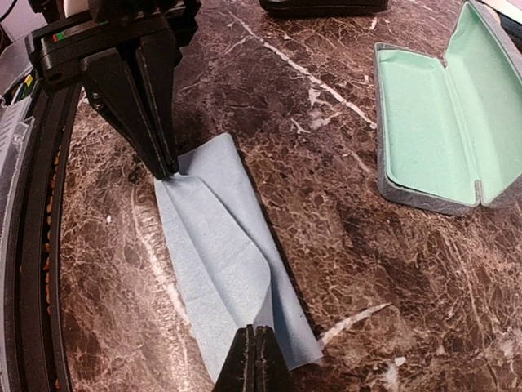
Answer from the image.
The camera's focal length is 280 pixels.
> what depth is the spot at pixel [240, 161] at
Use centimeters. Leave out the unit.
17.1
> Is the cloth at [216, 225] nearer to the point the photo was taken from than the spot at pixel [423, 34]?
Yes.
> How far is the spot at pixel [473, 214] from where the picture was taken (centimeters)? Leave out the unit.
14.2
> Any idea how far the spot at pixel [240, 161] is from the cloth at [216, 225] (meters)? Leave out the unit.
0.045
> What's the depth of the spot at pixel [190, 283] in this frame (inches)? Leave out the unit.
5.4
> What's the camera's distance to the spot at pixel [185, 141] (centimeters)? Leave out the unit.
18.8
